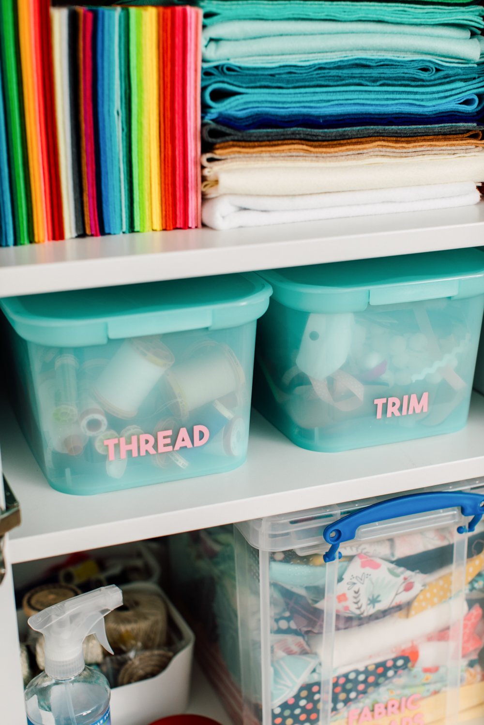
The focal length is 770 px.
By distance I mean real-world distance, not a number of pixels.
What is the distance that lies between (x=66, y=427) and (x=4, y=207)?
0.68ft

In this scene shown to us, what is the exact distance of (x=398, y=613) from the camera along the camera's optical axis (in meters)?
0.88

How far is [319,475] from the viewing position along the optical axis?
783 millimetres

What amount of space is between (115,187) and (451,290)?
36 cm

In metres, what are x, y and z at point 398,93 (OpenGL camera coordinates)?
(0.16, 0.27, -0.77)

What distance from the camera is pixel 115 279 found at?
63 centimetres

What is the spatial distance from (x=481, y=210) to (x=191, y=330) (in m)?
0.33

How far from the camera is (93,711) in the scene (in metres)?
0.80

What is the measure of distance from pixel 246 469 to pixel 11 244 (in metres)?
0.32

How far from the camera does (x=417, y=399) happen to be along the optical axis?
0.84m

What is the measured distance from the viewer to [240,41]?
27.4 inches

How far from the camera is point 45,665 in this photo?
0.77 metres

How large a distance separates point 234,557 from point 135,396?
27 centimetres

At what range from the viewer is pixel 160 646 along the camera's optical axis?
39.0 inches

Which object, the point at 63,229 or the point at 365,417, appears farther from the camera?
the point at 365,417

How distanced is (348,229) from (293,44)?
0.18 meters

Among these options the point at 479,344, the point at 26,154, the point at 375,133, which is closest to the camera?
the point at 26,154

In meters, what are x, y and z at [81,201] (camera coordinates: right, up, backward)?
(-0.14, 0.14, -0.69)

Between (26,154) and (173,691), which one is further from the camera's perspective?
(173,691)

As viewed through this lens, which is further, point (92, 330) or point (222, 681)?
point (222, 681)

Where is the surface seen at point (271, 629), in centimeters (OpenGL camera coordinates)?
(3, -29, -84)

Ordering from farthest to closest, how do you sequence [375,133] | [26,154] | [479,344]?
[479,344]
[375,133]
[26,154]

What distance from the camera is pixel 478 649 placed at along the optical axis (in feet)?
3.12
